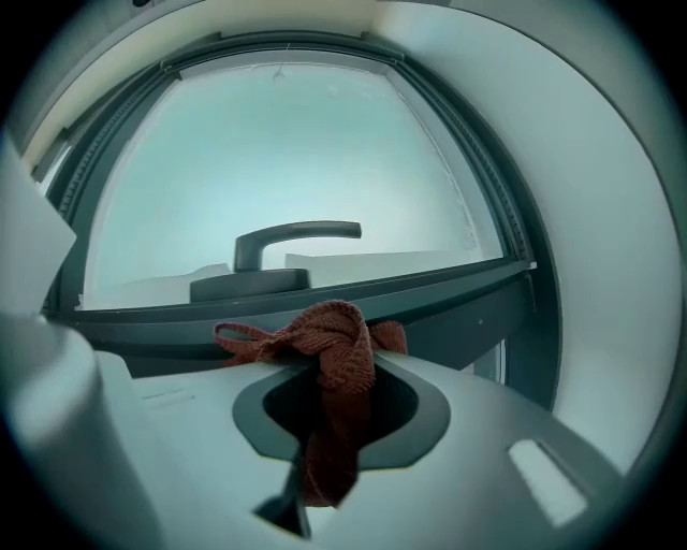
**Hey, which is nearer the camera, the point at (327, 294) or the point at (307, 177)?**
point at (327, 294)

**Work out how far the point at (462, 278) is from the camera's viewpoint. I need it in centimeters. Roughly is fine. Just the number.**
14

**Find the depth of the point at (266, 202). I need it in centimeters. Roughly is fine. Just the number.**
19

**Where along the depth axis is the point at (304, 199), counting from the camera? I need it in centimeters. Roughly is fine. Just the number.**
20

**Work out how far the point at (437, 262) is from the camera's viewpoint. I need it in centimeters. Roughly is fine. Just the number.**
23

